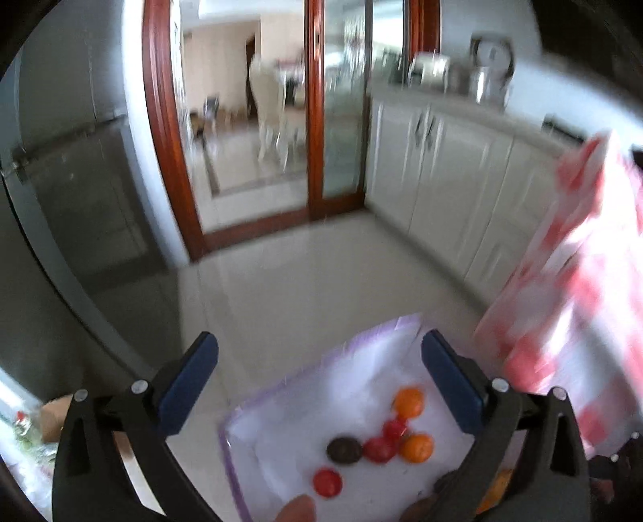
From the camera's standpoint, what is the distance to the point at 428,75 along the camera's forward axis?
851 millimetres

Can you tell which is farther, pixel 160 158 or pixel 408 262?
pixel 408 262

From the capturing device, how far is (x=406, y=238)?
1.33 meters

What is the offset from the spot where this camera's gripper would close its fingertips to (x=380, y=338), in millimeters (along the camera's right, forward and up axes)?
(62, 111, -40)

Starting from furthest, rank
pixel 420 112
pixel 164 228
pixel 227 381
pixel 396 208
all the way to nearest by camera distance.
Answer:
pixel 396 208 > pixel 164 228 > pixel 420 112 > pixel 227 381

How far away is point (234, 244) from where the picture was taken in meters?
1.32

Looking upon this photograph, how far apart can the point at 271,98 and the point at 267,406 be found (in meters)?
2.26

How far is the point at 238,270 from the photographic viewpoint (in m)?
1.17

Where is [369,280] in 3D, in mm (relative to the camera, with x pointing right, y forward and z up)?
(224, 1104, -68)

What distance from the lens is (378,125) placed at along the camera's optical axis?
3.636ft

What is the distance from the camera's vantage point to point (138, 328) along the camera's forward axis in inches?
22.82

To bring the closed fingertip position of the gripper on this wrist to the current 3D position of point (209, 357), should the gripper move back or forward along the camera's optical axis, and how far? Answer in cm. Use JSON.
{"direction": "back", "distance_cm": 3.7}

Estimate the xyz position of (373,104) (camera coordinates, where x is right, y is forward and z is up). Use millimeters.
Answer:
(277, 1065, 829)

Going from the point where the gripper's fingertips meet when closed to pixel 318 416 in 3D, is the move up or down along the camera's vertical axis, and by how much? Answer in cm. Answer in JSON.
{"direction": "down", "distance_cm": 15.7}

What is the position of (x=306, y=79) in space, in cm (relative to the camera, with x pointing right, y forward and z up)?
(-6.9, 100.5, 94.6)

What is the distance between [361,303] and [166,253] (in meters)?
0.98

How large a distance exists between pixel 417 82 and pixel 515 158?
73.0cm

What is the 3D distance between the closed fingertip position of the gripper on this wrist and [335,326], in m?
0.82

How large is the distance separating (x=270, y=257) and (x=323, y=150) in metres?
0.67

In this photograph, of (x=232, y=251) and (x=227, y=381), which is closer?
(x=227, y=381)

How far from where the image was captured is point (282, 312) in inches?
38.46

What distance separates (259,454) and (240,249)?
115.8 centimetres

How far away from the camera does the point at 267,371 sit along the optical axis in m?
0.78

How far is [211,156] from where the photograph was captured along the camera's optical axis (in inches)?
93.66

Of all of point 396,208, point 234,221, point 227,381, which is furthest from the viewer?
point 234,221

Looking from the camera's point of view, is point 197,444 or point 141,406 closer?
point 141,406

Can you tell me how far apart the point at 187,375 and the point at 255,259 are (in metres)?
1.18
